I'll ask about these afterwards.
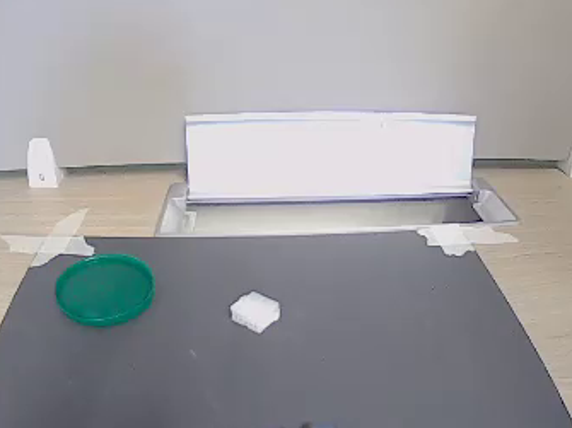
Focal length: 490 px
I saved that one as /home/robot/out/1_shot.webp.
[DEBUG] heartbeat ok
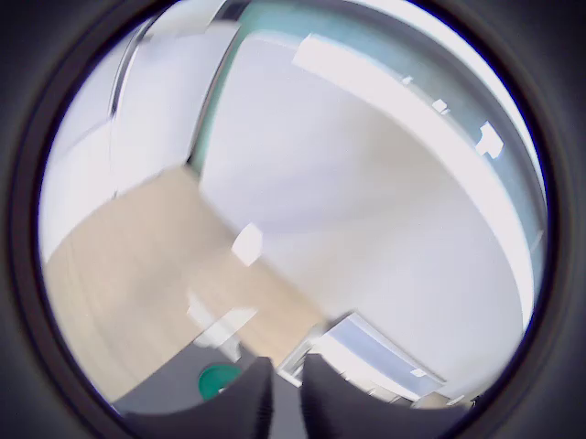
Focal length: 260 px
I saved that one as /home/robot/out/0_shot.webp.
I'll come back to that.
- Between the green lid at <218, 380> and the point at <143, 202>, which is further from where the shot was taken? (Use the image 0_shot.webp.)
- The point at <143, 202>
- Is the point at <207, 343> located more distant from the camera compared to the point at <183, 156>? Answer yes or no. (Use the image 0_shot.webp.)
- No
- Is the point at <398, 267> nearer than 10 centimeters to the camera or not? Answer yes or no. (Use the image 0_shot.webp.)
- No
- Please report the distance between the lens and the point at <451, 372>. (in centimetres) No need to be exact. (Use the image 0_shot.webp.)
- Roughly 28 centimeters
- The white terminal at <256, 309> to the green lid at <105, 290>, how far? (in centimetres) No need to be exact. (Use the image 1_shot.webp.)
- Roughly 12 centimeters
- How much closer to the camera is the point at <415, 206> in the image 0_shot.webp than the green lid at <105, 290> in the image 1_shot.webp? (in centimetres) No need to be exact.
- 11 centimeters
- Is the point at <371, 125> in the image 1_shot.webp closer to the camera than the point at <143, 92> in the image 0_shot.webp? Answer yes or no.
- No
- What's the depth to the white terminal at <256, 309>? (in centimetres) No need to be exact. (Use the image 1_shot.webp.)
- Roughly 32 centimeters
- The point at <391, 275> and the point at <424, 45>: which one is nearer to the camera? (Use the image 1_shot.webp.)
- The point at <391, 275>
